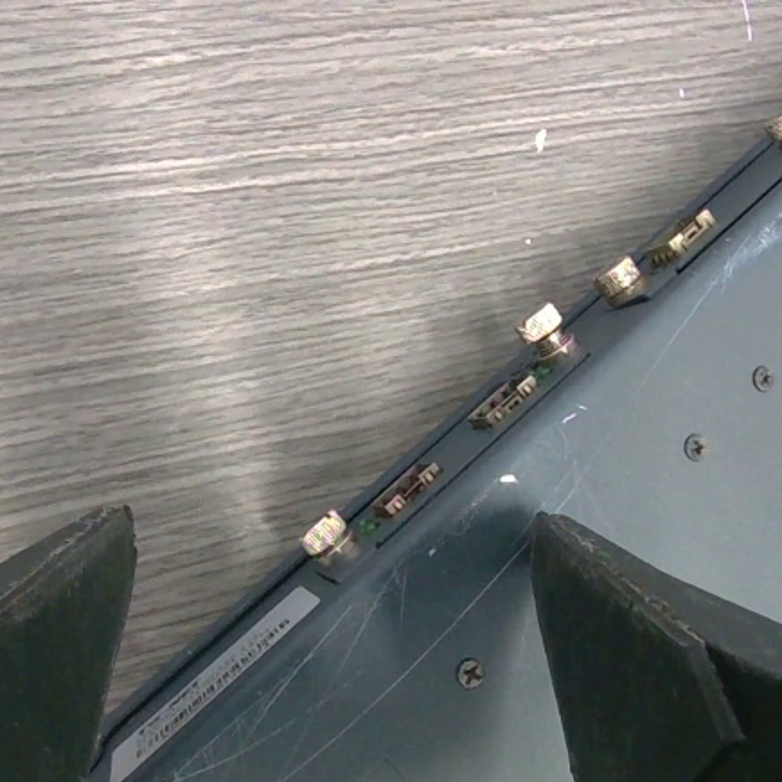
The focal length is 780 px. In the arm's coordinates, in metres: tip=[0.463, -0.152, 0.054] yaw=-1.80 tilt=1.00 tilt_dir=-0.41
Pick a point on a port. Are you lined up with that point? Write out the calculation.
Port: pixel (408, 486)
Where the gripper would land if it went straight down: (322, 529)
Gap right in the image: about 0.019 m
Gap up in the image: about 0.010 m
Image right, in the arm's axes = (cos(yaw), sin(yaw)) = (cos(-1.80), sin(-1.80)) = (-0.227, -0.974)
Image up, in the arm's axes = (-sin(yaw), cos(yaw)) = (0.974, -0.227)
Move = gap right * image right + gap up * image up = 0.019 * (-0.227, -0.974) + 0.010 * (0.974, -0.227) = (0.005, -0.021) m
Target = tip + move = (0.463, -0.152) + (0.005, -0.021) = (0.468, -0.173) m
Length of the move = sqrt(0.005^2 + (-0.021)^2) = 0.022 m
Lined up (within 0.02 m)? 0.022 >= 0.02, so no
